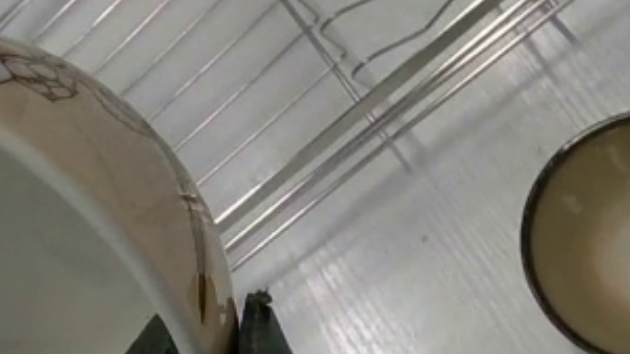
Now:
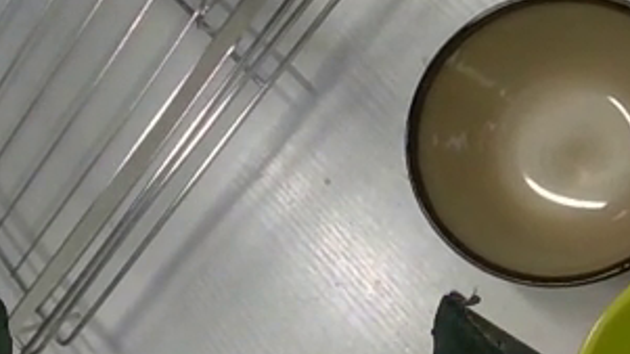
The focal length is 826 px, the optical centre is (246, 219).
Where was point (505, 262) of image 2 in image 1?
[597, 341]
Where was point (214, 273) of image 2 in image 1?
[299, 303]
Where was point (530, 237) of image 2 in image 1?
[618, 324]
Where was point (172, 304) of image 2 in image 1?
hidden
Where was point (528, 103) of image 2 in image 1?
out of view
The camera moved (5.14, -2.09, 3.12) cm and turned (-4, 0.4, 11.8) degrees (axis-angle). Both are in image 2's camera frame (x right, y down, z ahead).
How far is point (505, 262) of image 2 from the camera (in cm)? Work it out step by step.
Match in image 1: (597, 341)
Lens distortion: small
With the camera's turn undone = (597, 341) rotated by (4, -0.4, -11.8) degrees = (600, 210)
Parallax in x = 600 - 505 = 95 px
Pixels from centre = 600 - 246 = 354 px
Depth = (focal length * move right - pixels from centre * move ahead) / parallax = (826 * 5.14 - 354 * 3.12) / 95 = (4245.64 - 1104.48) / 95 = 3141.16 / 95 = 33.1 cm
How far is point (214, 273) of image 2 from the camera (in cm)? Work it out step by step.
Match in image 1: (299, 303)
Lens distortion: small
With the camera's turn undone = (299, 303) rotated by (4, -0.4, -11.8) degrees = (303, 233)
Parallax in x = 303 - 214 = 89 px
Pixels from centre = 303 - 246 = 57 px
Depth = (focal length * move right - pixels from centre * move ahead) / parallax = (826 * 5.14 - 57 * 3.12) / 89 = (4245.64 - 177.84) / 89 = 4067.8 / 89 = 45.7 cm
